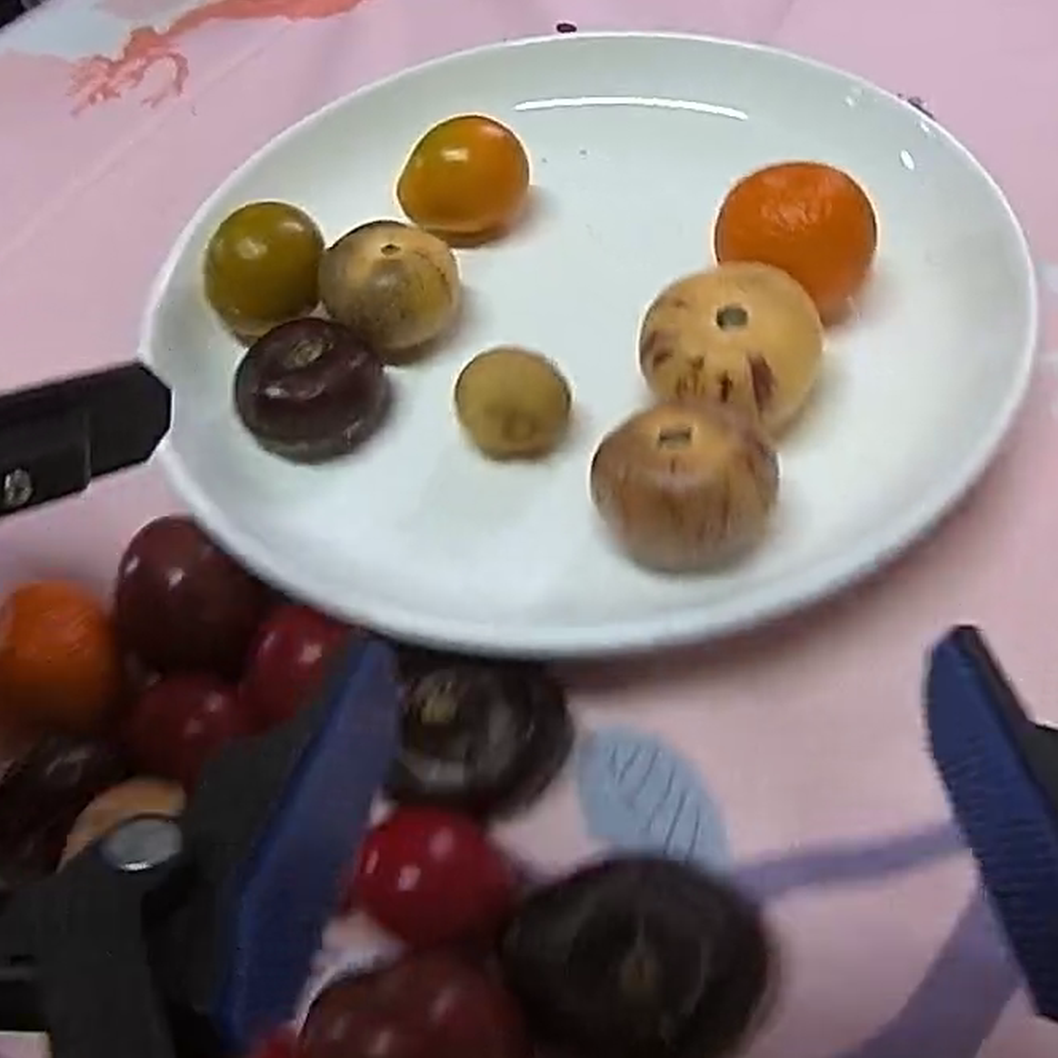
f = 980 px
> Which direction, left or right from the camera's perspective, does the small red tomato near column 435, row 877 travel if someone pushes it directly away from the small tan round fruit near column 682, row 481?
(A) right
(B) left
(B) left
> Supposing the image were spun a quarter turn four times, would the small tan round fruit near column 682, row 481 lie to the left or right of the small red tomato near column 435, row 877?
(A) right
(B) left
(A) right
